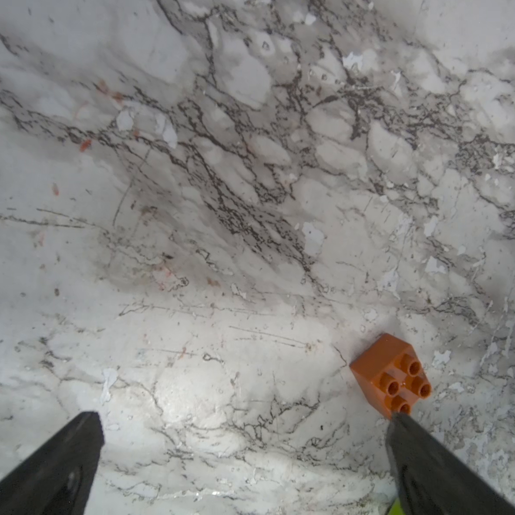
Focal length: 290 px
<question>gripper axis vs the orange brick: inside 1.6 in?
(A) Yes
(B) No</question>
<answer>(B)</answer>
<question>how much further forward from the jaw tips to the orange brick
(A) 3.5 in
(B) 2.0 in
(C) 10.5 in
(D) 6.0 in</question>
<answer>(B)</answer>
